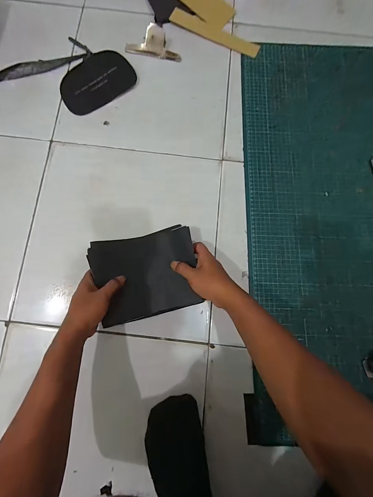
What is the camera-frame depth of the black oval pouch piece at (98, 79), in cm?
57.8
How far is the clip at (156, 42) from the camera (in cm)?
58.6
